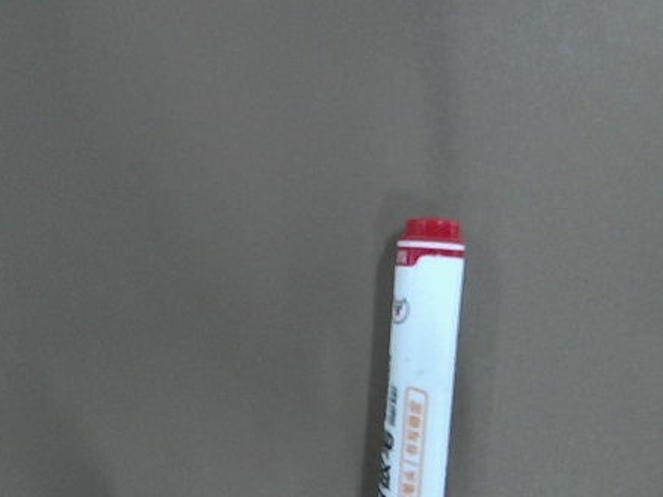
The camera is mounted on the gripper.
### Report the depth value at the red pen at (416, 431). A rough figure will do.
162 millimetres from the camera.

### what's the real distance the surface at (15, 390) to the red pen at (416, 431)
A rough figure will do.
That's roughly 101 millimetres.

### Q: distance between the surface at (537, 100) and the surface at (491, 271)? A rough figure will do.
Best guess: 44 millimetres.

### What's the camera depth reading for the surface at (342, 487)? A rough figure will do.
That's 175 millimetres.

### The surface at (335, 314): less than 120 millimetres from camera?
no

